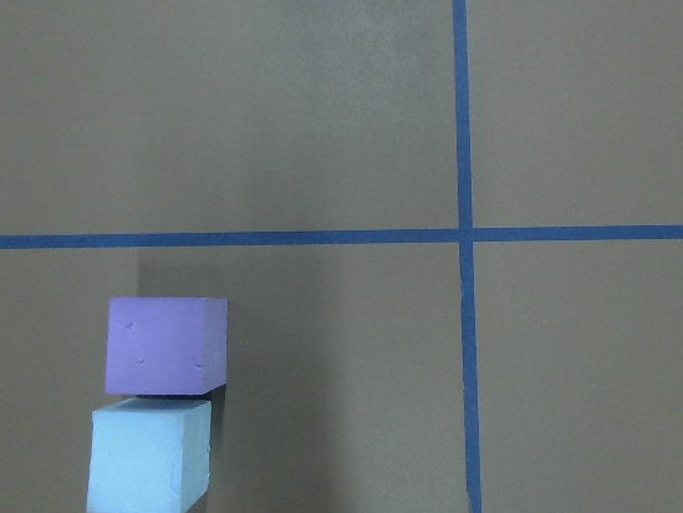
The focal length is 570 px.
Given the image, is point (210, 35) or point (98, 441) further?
point (210, 35)

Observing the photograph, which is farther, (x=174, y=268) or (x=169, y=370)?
(x=174, y=268)

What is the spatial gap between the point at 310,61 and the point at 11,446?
1.186 feet

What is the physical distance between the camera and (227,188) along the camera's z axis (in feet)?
1.421

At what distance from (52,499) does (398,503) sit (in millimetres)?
249

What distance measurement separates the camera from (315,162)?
1.415 feet

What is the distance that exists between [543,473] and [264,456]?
0.196 meters

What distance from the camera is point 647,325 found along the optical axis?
0.407m

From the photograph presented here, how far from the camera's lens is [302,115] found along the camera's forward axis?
435mm

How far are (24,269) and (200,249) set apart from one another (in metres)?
0.136

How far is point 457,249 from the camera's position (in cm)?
41.9

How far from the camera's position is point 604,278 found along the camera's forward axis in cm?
41.2

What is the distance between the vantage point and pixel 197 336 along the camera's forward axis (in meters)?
0.363

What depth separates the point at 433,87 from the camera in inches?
17.00

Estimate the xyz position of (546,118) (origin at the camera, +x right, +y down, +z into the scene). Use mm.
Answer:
(153, -103, 425)

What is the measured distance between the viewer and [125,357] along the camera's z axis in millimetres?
365

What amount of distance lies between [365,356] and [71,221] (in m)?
0.244

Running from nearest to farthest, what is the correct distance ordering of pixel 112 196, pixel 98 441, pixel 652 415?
pixel 98 441
pixel 652 415
pixel 112 196

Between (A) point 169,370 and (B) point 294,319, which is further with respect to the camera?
(B) point 294,319

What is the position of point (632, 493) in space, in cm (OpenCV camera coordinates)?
(20.1, 16.4, 39.6)

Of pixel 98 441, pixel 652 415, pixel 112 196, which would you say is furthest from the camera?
pixel 112 196

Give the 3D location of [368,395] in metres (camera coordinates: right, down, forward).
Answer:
(0.020, 0.099, 0.413)

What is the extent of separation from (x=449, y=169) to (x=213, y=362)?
0.218m
